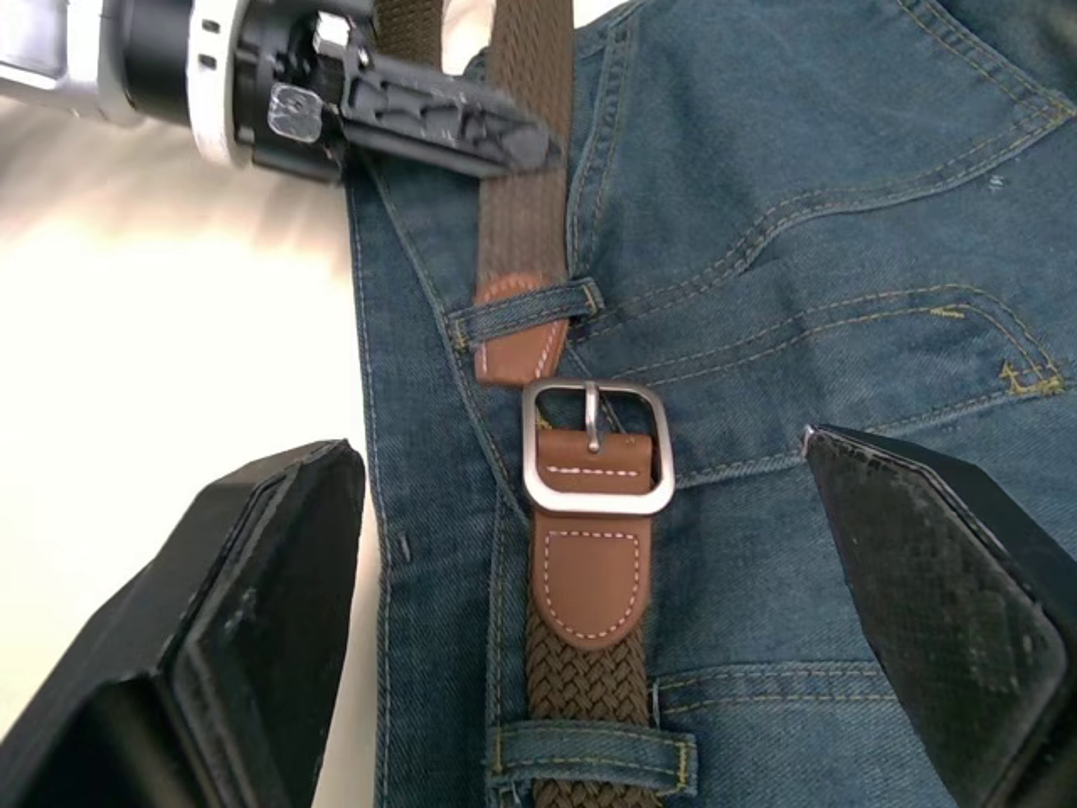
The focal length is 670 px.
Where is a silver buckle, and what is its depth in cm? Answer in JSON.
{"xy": [551, 500], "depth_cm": 16.0}
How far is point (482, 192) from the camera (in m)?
0.220
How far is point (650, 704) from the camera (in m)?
0.153
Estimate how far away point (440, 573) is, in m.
0.172
